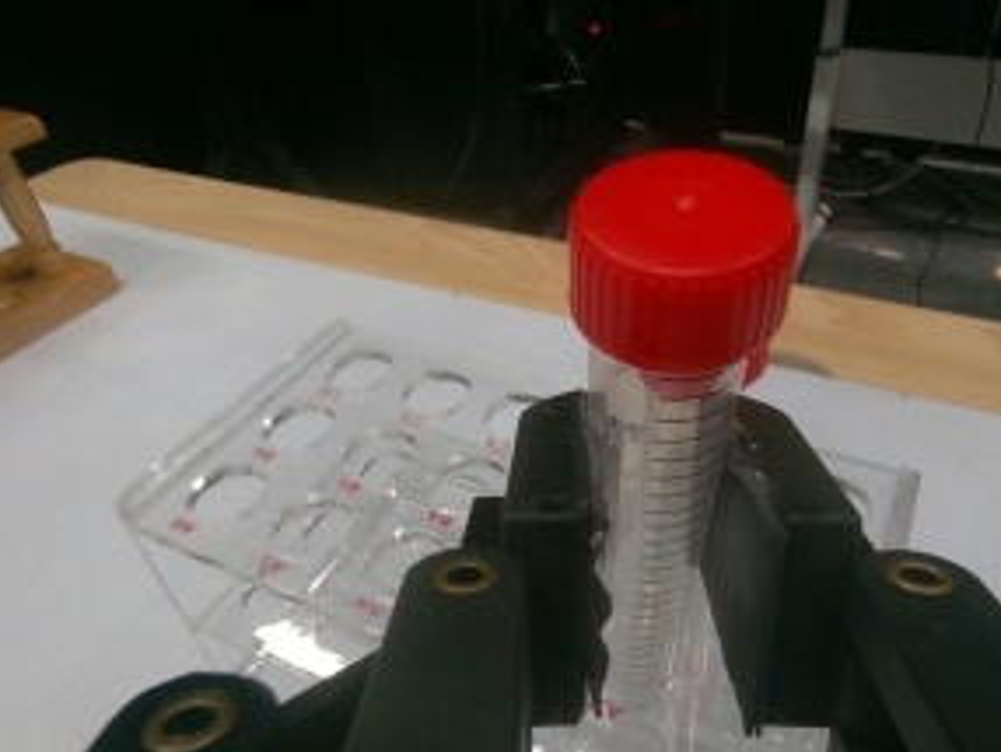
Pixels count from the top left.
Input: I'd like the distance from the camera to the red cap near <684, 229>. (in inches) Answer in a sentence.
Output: Relative to the camera, the red cap near <684, 229> sits at a depth of 2.1 inches.
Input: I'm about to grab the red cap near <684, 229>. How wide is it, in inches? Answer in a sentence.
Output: Measured across, the red cap near <684, 229> comes to 0.6 inches.
